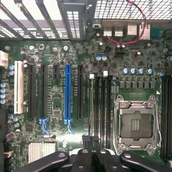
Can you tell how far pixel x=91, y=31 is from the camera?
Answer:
around 241 millimetres
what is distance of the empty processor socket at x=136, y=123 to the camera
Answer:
around 244 millimetres
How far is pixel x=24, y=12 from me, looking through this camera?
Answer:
around 154 millimetres
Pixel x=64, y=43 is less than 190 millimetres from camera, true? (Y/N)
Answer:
N
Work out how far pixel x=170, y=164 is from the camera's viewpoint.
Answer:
around 232 millimetres
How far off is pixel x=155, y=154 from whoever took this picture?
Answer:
around 247 millimetres
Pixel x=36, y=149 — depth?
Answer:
around 233 millimetres
